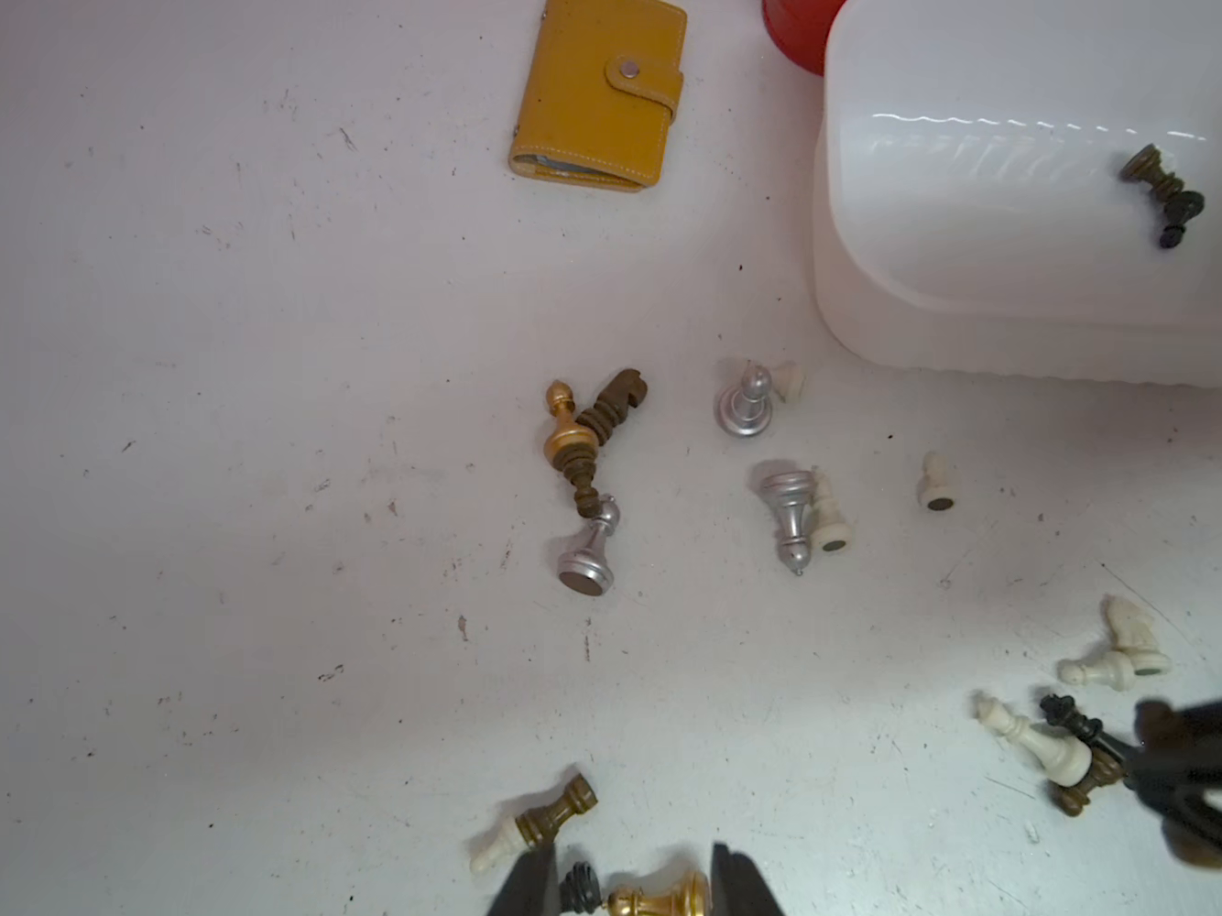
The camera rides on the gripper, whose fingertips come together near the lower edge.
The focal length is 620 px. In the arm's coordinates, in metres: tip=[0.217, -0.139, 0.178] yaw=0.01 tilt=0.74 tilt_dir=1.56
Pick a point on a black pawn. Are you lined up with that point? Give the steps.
Black pawn: pixel (579, 890)
Going straight down, the gripper lands at: (623, 783)
Gap right in the picture ≈ -0.016 m
Gap up in the picture ≈ -0.035 m
Picture right, in the arm's axes = (cos(yaw), sin(yaw)) = (cos(0.01), sin(0.01)) = (1.000, 0.010)
Picture up, in the arm's axes = (-sin(yaw), cos(yaw)) = (-0.010, 1.000)
Move = gap right × picture right + gap up × picture up = -0.016 × (1.000, 0.010) + (-0.035) × (-0.010, 1.000) = (-0.016, -0.035) m
Goal = tip + move = (0.217, -0.139) + (-0.016, -0.035) = (0.201, -0.174) m
Length of the move = √((-0.016)² + (-0.035)²) = 0.038 m
Lined up (within 0.02 m)? 0.038 ≥ 0.02, so no
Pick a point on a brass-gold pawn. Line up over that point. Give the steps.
Brass-gold pawn: pixel (682, 906)
Going straight down, the gripper lands at: (623, 783)
Gap right in the picture ≈ 0.023 m
Gap up in the picture ≈ -0.040 m
Picture right, in the arm's axes = (cos(yaw), sin(yaw)) = (cos(0.01), sin(0.01)) = (1.000, 0.010)
Picture up, in the arm's axes = (-sin(yaw), cos(yaw)) = (-0.010, 1.000)
Move = gap right × picture right + gap up × picture up = 0.023 × (1.000, 0.010) + (-0.040) × (-0.010, 1.000) = (0.023, -0.040) m
Goal = tip + move = (0.217, -0.139) + (0.023, -0.040) = (0.240, -0.179) m
Length of the move = √(0.023² + (-0.040)²) = 0.046 m
Lined up already (within 0.02 m)? 0.046 ≥ 0.02, so no
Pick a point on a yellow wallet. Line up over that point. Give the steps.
Yellow wallet: pixel (603, 78)
Going straight down, the gripper lands at: (623, 783)
Gap right in the picture ≈ -0.009 m
Gap up in the picture ≈ 0.325 m
Picture right, in the arm's axes = (cos(yaw), sin(yaw)) = (cos(0.01), sin(0.01)) = (1.000, 0.010)
Picture up, in the arm's axes = (-sin(yaw), cos(yaw)) = (-0.010, 1.000)
Move = gap right × picture right + gap up × picture up = -0.009 × (1.000, 0.010) + 0.325 × (-0.010, 1.000) = (-0.012, 0.325) m
Goal = tip + move = (0.217, -0.139) + (-0.012, 0.325) = (0.205, 0.186) m
Length of the move = √((-0.012)² + 0.325²) = 0.325 m
Lined up already (within 0.02 m)? 0.325 ≥ 0.02, so no
